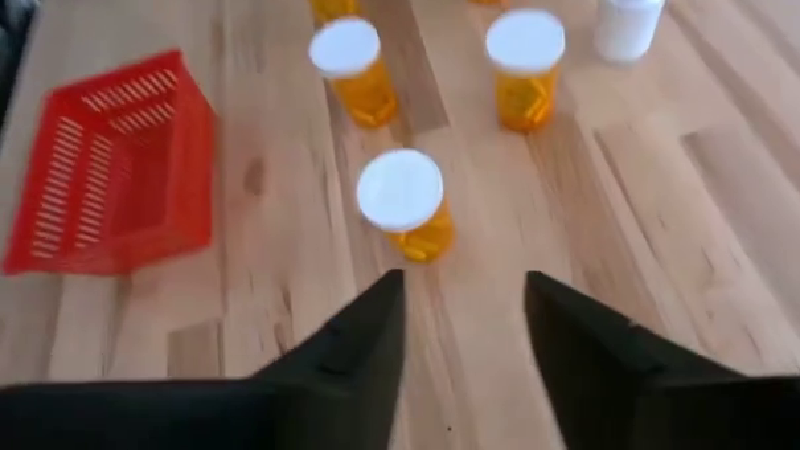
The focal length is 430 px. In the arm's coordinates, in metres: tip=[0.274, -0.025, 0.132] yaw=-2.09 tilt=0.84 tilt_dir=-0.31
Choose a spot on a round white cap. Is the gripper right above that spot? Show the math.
Round white cap: at (345, 41)
Going straight down, the gripper lands at: (508, 361)
Error right in the image ≈ -0.082 m
Error up in the image ≈ 0.186 m
Image right, in the arm's axes = (cos(yaw), sin(yaw)) = (cos(-2.09), sin(-2.09)) = (-0.496, -0.868)
Image up, in the arm's axes = (-sin(yaw), cos(yaw)) = (0.868, -0.496)
Move = error right × image right + error up × image up = -0.082 × (-0.496, -0.868) + 0.186 × (0.868, -0.496) = (0.202, -0.021) m
Target = tip + move = (0.274, -0.025) + (0.202, -0.021) = (0.476, -0.046) m
Distance to move = √(0.202² + (-0.021)²) = 0.203 m
Lined up (within 0.02 m)? 0.203 ≥ 0.02, so no
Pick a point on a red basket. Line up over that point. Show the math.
Red basket: at (115, 200)
Going straight down, the gripper lands at: (508, 361)
Error right in the image ≈ -0.297 m
Error up in the image ≈ 0.126 m
Image right, in the arm's axes = (cos(yaw), sin(yaw)) = (cos(-2.09), sin(-2.09)) = (-0.496, -0.868)
Image up, in the arm's axes = (-sin(yaw), cos(yaw)) = (0.868, -0.496)
Move = error right × image right + error up × image up = -0.297 × (-0.496, -0.868) + 0.126 × (0.868, -0.496) = (0.257, 0.195) m
Target = tip + move = (0.274, -0.025) + (0.257, 0.195) = (0.531, 0.170) m
Distance to move = √(0.257² + 0.195²) = 0.323 m
Lined up before moving (within 0.02 m)? 0.323 ≥ 0.02, so no
